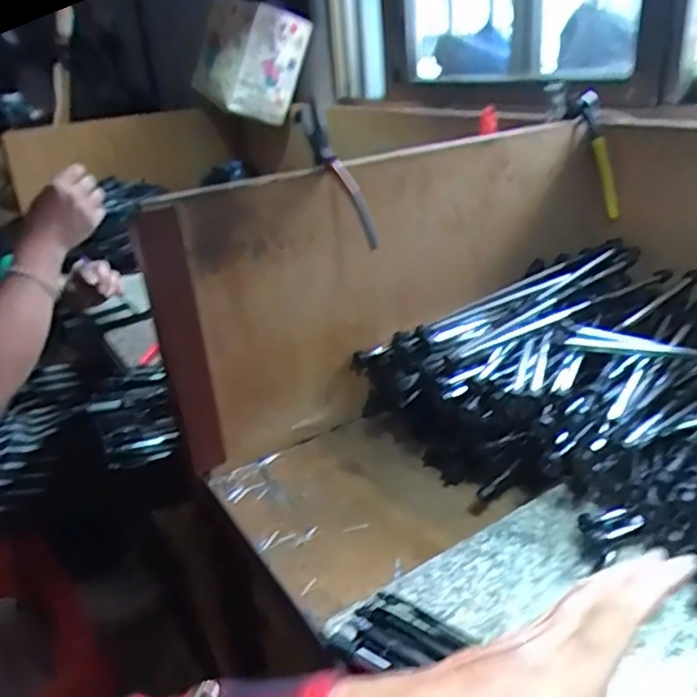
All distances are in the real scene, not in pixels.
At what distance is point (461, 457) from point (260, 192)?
34.6 cm

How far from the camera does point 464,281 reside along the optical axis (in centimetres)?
82.7

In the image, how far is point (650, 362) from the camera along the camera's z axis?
645mm

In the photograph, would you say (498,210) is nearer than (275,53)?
Yes

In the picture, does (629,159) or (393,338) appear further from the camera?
(629,159)

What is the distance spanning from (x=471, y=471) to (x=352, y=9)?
49.56 inches

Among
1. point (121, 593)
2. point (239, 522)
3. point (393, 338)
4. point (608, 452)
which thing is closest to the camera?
point (608, 452)

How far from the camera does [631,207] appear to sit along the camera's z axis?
842mm

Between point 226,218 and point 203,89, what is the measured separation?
3.669 ft

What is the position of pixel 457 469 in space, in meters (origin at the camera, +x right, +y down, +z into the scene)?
(0.115, 0.127, 0.660)

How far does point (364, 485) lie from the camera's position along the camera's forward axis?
0.644 metres

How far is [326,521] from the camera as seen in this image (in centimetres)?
60.3

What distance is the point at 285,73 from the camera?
1.506 m

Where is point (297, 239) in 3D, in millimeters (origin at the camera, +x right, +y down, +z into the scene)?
(-53, -115, 657)

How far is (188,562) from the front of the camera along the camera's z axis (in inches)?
53.64

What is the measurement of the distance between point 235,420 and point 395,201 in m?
0.292

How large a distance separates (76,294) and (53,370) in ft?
1.055

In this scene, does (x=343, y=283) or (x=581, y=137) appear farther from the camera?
(x=581, y=137)

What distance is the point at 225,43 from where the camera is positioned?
1600 millimetres

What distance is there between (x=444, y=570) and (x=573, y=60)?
0.982 meters

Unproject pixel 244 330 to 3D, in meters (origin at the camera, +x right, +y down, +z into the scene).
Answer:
(-0.107, -0.019, 0.645)

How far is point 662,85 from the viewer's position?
2.815ft

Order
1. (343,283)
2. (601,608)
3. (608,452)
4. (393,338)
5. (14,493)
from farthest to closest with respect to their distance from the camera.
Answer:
(14,493)
(393,338)
(343,283)
(608,452)
(601,608)
